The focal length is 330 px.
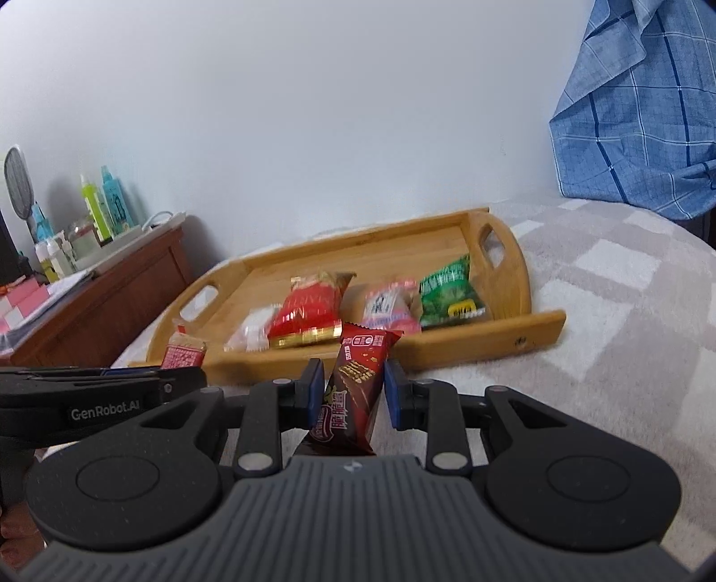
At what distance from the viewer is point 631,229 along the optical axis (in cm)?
30.6

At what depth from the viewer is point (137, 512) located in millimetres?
36

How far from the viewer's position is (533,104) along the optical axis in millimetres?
501

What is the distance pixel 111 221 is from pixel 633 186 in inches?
41.81

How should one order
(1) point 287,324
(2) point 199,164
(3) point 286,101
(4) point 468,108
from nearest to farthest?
1. (1) point 287,324
2. (4) point 468,108
3. (3) point 286,101
4. (2) point 199,164

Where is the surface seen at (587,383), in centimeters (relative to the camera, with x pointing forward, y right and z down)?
(15.9, 14.0, 5.9)

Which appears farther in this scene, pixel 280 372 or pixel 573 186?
pixel 573 186

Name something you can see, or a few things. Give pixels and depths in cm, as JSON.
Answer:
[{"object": "dark red chocolate bar", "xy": [353, 382], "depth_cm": 13.7}, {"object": "grey checked blanket", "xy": [603, 358], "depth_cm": 16.8}, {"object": "white packet", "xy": [251, 331], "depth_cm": 27.7}, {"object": "tray", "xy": [487, 342], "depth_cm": 19.3}]

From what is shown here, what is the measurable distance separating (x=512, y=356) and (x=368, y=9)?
24.53 inches

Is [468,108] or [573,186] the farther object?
[468,108]

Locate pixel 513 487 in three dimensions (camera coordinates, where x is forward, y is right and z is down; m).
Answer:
(0.047, 0.028, 0.036)

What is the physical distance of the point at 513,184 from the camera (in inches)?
22.98

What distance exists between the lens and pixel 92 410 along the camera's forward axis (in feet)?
0.306

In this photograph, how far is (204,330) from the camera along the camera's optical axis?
13.62 inches

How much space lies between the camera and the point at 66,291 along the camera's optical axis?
39.6cm

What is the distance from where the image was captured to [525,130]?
1.737 feet

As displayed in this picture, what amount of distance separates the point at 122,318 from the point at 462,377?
549 millimetres

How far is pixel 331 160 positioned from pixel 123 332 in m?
0.504
